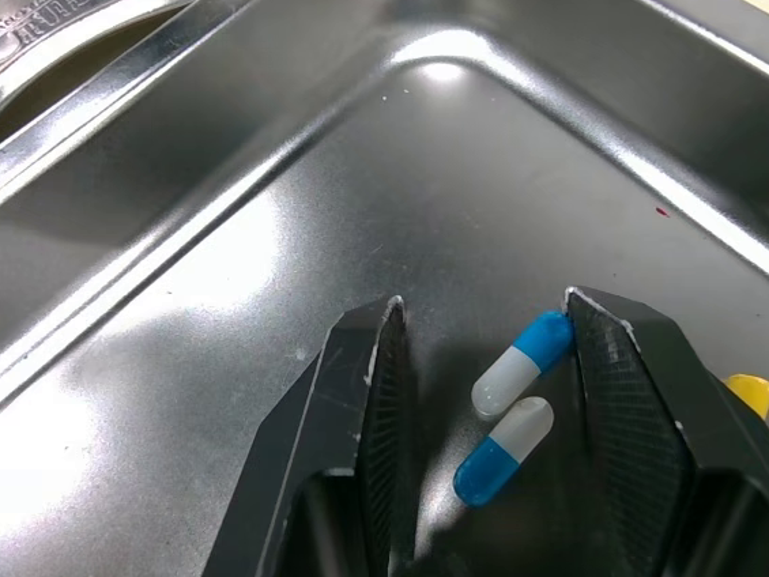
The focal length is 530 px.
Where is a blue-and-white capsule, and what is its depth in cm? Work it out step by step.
Position in the image: (486, 470)
Opposite edges: (460, 499), (547, 403)
Span in pixels = sqrt((547 - 460)**2 + (499 - 403)**2) = 130 px
Physical span ~ 2.3 cm
Distance = focal length * physical span / span in pixels = 530 * 2.3 / 130 = 9.4 cm
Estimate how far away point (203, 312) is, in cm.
11.1
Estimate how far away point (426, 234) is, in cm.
11.4
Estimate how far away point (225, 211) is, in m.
0.12
